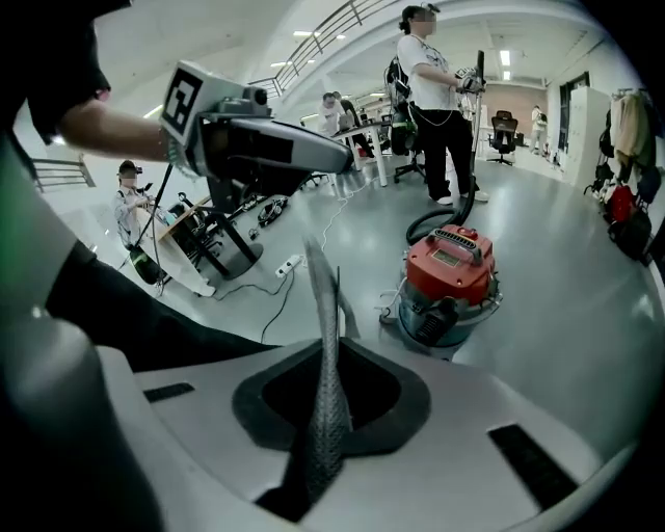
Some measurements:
Of the vacuum cleaner located at (447, 286) and the surface at (255, 241), the one farther from the camera is the surface at (255, 241).
Of the surface at (231, 308) and the surface at (217, 294), the one nearer the lens is the surface at (231, 308).
Of the surface at (457, 247) and the surface at (468, 223), the more distant from the viewpoint is the surface at (468, 223).
Depth-wise, of the surface at (197, 315) and the surface at (400, 246), the nearer is the surface at (400, 246).
The distance of the vacuum cleaner located at (447, 286) from the surface at (457, 247) is about 12cm.
